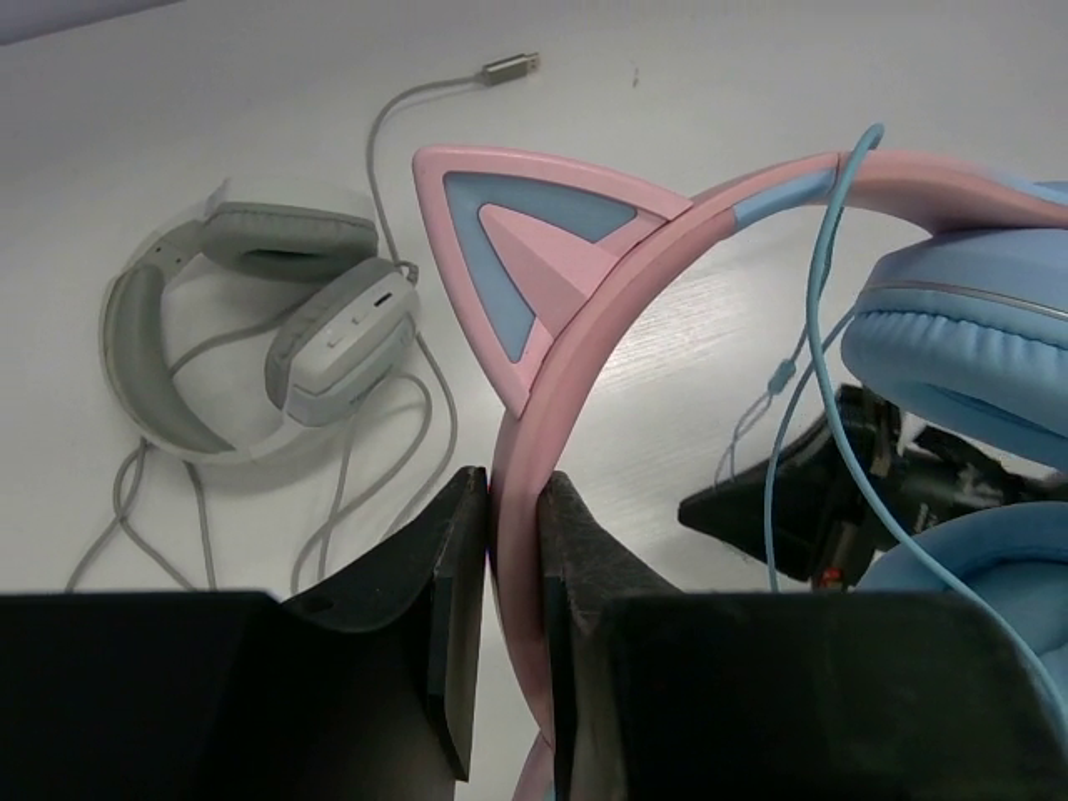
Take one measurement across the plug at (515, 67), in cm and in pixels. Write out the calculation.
True span ≈ 4.9 cm
Endpoints: (482, 78), (539, 60)
Span in pixels = √((539 - 482)² + (78 - 60)²) = 60 px
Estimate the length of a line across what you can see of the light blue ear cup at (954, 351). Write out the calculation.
True span ≈ 4.6 cm
Endpoints: (954, 236), (954, 429)
Span in pixels = 429 - 236 = 193 px
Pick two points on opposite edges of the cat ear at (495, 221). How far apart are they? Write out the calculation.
True span ≈ 4.0 cm
Endpoints: (416, 156), (588, 297)
Span in pixels = √((588 - 416)² + (297 - 156)²) = 222 px
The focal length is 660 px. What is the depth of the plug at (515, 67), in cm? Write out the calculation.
Depth = focal length · true span / span in pixels = 660 · 4.9 / 60 = 53.9 cm
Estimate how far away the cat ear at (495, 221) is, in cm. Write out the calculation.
Depth = focal length · true span / span in pixels = 660 · 4.0 / 222 = 11.9 cm
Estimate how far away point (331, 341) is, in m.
0.383
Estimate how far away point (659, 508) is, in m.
0.461
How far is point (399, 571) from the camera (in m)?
0.087
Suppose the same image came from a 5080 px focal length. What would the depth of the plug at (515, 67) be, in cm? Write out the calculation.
Depth = focal length · true span / span in pixels = 5080 · 4.9 / 60 = 414.9 cm
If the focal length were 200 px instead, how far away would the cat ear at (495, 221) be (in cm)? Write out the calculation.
Depth = focal length · true span / span in pixels = 200 · 4.0 / 222 = 3.6 cm
